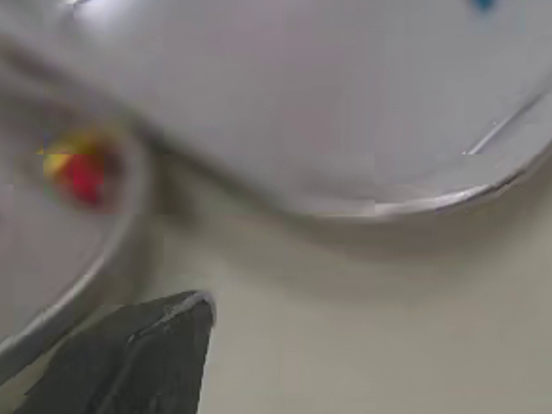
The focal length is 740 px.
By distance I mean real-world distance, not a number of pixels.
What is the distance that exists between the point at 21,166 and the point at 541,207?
144 millimetres

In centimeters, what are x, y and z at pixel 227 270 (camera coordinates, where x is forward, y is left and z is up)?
(18.0, 1.1, -1.5)

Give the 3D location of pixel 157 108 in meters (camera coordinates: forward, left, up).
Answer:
(0.192, 0.028, 0.024)

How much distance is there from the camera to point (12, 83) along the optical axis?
0.211m

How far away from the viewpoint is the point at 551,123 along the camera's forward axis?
17.1 cm

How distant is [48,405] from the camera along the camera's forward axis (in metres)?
0.071

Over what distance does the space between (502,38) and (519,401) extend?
13.2cm

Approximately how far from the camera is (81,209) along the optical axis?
20.7 cm

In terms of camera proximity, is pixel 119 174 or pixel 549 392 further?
pixel 119 174

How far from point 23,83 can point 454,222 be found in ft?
0.391

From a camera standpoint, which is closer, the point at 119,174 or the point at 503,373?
the point at 503,373

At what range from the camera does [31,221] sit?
0.684ft

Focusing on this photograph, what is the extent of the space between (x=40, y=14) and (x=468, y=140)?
15.0 centimetres

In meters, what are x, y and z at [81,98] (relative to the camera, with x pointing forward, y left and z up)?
(0.201, 0.048, 0.027)

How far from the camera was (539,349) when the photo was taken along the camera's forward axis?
151 mm

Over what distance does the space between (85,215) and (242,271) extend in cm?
5.1

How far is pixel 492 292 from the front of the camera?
16.2 cm

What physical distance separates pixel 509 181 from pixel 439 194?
17 millimetres

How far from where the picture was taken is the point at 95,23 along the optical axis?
0.269 m

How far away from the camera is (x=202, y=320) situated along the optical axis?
100 millimetres
